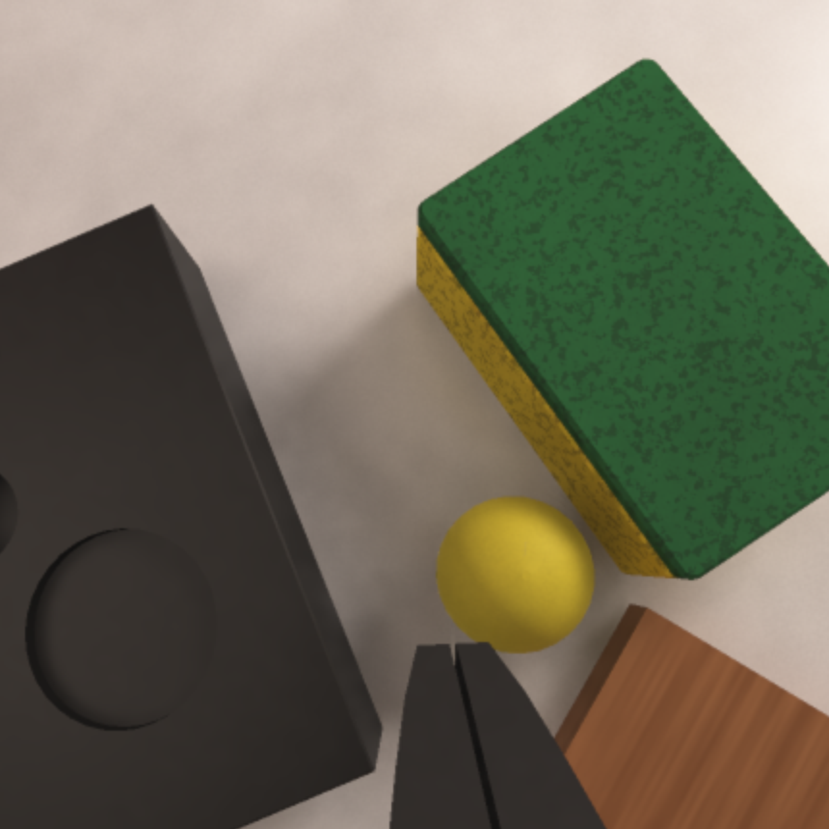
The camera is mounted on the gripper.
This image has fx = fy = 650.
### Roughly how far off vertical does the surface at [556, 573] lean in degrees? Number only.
69

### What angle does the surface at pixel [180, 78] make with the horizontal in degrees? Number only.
0

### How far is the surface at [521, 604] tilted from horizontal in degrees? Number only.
20

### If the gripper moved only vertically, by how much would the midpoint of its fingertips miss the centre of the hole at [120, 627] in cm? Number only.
7

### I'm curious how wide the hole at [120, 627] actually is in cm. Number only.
4

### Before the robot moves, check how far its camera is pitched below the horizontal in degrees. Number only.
78

